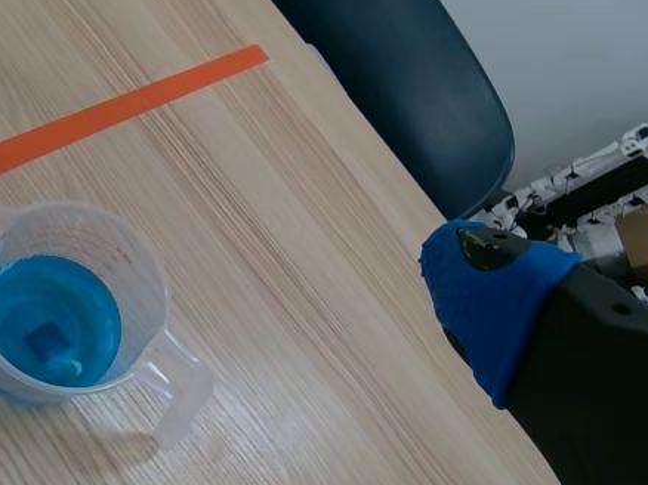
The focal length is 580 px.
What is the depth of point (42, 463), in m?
0.309
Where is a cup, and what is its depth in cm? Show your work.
Position in the image: (89, 235)
Edge pixels: (65, 400), (119, 218)
Apparent size = √((119 − 65)² + (400 − 218)²) = 190 px
Real size ≈ 9.1 cm
Depth = focal length × real size ÷ apparent size = 580 × 9.1 ÷ 190 = 27.8 cm
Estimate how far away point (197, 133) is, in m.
0.466
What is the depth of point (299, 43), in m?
0.587
